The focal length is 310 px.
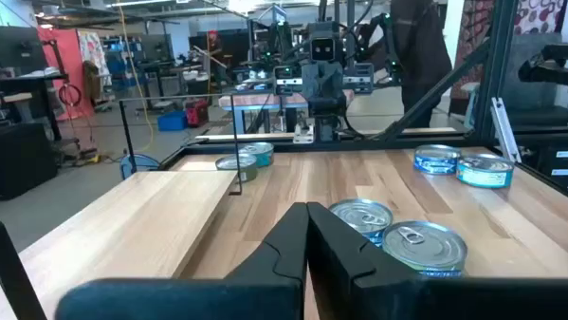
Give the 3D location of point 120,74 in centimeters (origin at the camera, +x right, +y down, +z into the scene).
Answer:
(-243.1, -127.2, 453.9)

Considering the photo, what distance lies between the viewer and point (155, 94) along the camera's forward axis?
176.53 inches

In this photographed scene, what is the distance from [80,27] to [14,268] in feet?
17.43

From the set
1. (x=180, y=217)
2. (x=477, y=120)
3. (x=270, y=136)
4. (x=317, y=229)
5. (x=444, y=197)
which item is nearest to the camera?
(x=317, y=229)

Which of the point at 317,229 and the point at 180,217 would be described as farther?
the point at 180,217

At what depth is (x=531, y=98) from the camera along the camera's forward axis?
2.39 metres

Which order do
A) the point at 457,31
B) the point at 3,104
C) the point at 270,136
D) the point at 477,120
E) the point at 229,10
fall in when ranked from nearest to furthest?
the point at 477,120 → the point at 270,136 → the point at 3,104 → the point at 457,31 → the point at 229,10

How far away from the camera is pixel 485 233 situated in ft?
1.31

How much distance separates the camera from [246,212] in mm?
493

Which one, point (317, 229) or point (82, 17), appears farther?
point (82, 17)

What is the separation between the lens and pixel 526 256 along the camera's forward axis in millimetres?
352

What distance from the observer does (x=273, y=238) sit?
7.5 centimetres

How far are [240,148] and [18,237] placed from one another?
220.5cm

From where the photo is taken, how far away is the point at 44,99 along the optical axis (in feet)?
11.74

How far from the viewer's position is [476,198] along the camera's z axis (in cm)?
48.6

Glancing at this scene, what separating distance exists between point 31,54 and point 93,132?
1.12 m

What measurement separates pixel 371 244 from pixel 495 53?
0.75 m

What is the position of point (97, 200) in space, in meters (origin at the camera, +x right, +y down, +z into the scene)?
(-0.283, 0.062, 0.459)

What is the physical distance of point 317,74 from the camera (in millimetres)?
544

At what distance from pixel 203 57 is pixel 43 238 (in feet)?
13.95

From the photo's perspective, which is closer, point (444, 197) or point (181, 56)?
point (444, 197)

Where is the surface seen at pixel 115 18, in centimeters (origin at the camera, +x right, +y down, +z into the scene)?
(-238.4, -199.5, 429.9)

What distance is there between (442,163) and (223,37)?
162.92 inches
